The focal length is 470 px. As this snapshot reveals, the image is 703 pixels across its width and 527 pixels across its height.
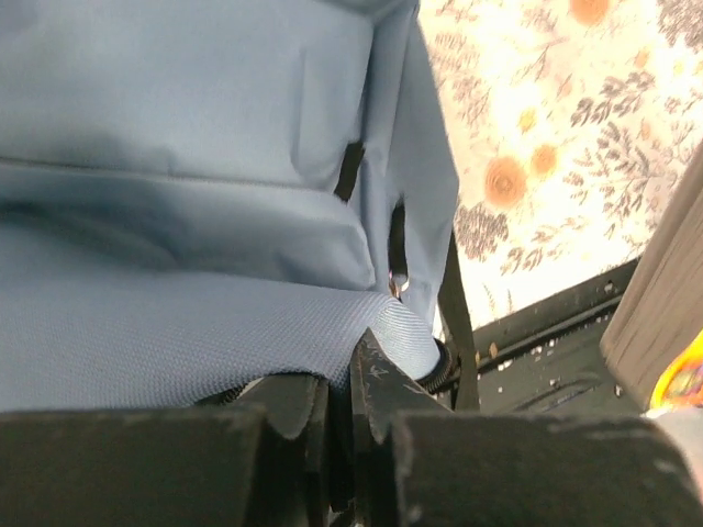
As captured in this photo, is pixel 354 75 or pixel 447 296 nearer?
pixel 354 75

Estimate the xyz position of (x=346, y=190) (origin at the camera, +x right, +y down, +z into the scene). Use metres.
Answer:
(-0.003, -0.043, 0.281)

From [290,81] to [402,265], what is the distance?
0.452ft

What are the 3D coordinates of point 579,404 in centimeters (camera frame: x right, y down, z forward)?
(21.3, 13.2, 43.7)

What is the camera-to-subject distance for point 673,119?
1.452ft

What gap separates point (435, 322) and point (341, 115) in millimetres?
184

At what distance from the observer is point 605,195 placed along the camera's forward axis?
425mm

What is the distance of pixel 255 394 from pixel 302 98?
0.637ft

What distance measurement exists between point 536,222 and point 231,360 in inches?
14.01

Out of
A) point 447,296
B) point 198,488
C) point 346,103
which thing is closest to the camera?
point 198,488

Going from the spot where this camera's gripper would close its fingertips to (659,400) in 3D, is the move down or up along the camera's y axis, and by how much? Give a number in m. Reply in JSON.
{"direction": "down", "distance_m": 0.039}

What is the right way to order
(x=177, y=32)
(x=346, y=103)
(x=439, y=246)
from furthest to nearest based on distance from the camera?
(x=439, y=246) → (x=346, y=103) → (x=177, y=32)

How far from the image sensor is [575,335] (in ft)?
1.41

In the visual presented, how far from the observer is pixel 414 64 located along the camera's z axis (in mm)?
302

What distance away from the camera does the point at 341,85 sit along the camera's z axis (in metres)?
0.27

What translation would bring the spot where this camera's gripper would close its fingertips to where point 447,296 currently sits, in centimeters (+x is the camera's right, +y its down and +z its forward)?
(7.9, 0.6, 22.6)

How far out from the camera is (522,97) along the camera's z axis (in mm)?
382

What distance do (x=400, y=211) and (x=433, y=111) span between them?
69mm

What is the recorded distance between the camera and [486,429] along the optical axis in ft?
0.11

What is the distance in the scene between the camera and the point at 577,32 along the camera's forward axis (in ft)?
1.29

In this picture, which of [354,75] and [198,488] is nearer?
[198,488]

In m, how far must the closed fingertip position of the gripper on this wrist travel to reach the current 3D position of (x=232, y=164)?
0.10

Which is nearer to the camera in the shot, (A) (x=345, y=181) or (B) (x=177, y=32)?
(B) (x=177, y=32)

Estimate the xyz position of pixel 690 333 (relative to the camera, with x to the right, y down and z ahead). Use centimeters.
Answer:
(12.8, 2.6, 17.7)

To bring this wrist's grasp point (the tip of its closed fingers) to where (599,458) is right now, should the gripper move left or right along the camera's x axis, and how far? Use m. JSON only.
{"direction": "right", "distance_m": 0.019}

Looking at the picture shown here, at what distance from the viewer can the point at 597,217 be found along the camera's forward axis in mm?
424

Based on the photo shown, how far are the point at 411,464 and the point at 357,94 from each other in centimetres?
27.7
